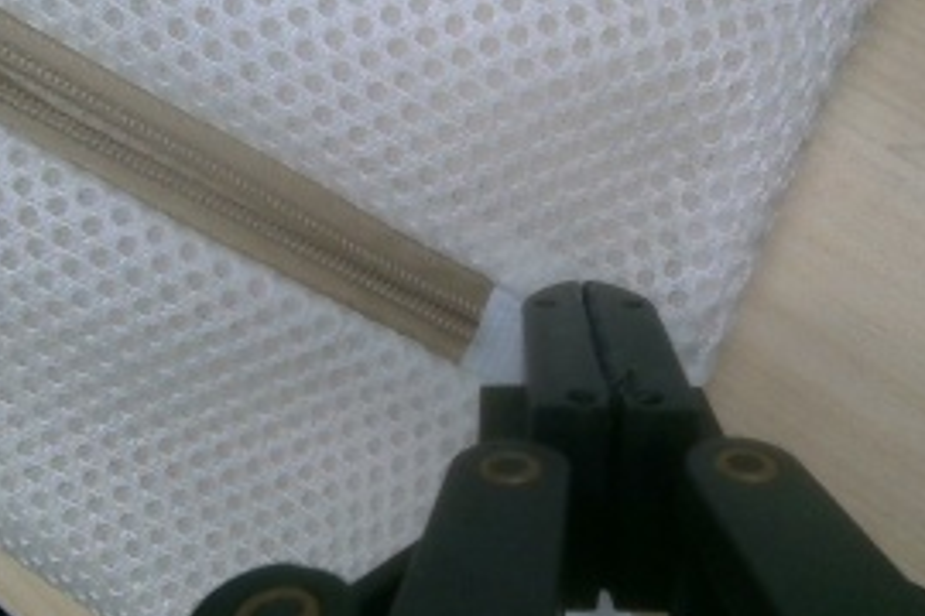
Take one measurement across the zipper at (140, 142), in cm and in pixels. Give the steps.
Physical size ~ 1.5 cm
Edges: (117, 186), (163, 102)
Size in pixels = sqrt((163 - 117)**2 + (186 - 102)**2) = 96 px
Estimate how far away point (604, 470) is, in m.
0.072
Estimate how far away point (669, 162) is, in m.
0.111
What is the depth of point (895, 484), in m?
0.107
